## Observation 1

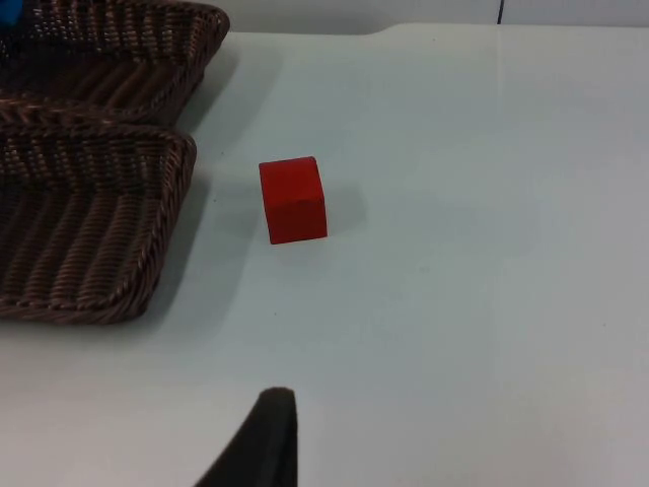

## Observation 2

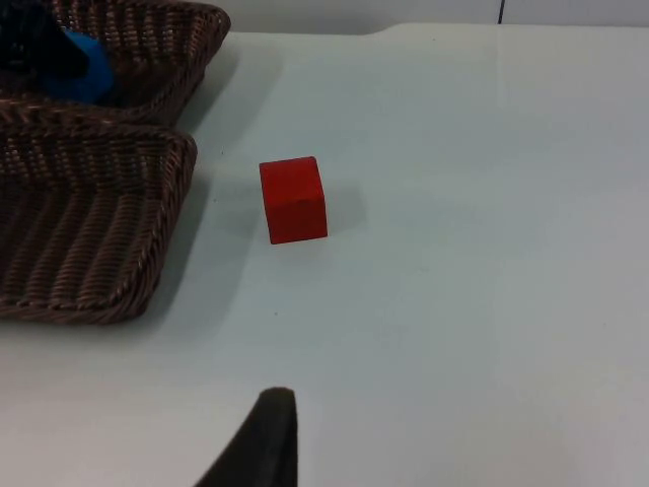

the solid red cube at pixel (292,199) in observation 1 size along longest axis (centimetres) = 6.7
